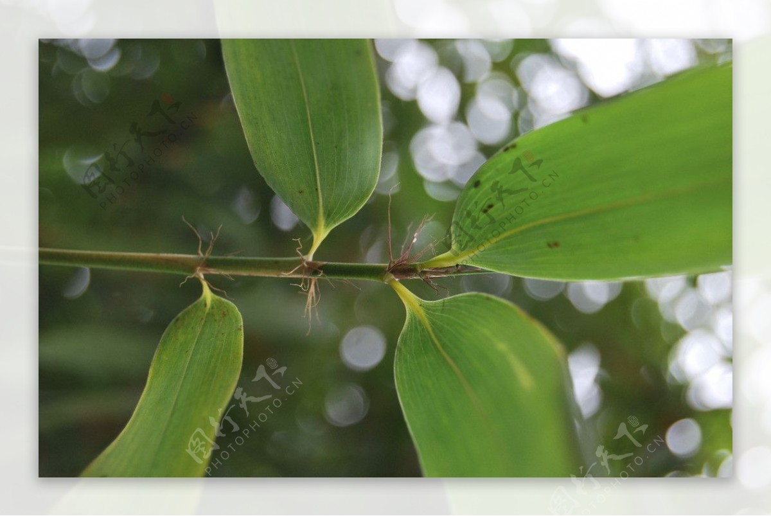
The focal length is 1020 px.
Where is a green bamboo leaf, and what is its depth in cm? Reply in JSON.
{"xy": [608, 191], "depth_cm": 21.5}
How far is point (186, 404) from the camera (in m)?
0.235
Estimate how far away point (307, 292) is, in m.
0.237
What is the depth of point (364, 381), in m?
0.243
